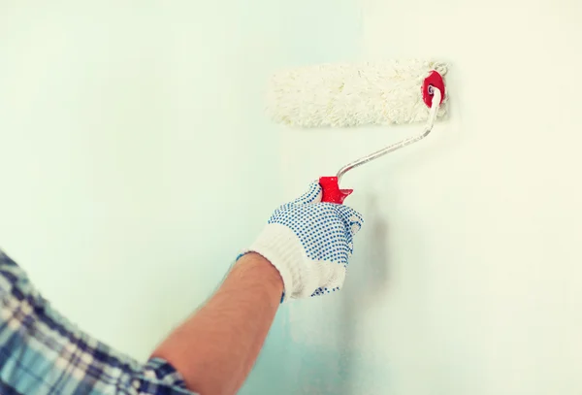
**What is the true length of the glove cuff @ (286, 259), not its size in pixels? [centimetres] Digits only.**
9.9

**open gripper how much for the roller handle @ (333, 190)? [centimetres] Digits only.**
3.3

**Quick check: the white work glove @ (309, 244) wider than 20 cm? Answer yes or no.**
No

